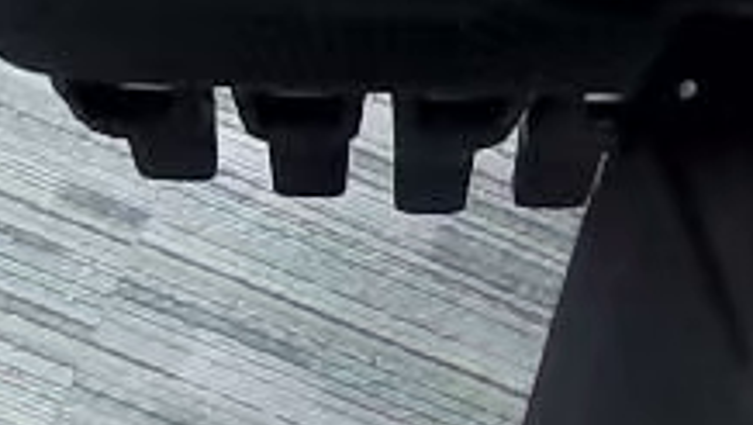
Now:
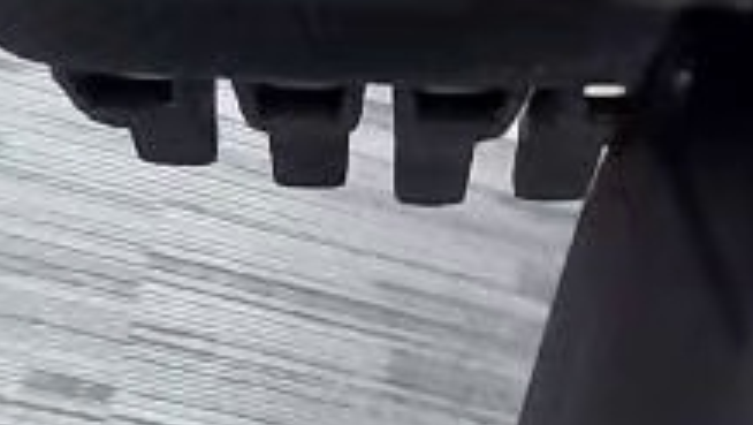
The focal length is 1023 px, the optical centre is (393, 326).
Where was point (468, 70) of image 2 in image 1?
on the gripper
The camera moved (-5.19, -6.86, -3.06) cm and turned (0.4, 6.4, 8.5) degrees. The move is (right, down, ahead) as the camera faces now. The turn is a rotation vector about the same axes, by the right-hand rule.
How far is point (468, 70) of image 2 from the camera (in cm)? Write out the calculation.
Same point in image 1: it moves with the camera, so can't triangulate
Estimated depth ~ 7.0 cm
